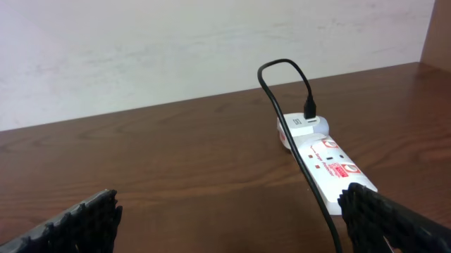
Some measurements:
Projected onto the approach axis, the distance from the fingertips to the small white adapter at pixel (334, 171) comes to 17 cm.
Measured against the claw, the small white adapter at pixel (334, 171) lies right.
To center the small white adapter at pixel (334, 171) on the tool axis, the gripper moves 14 cm to the right and 10 cm down.
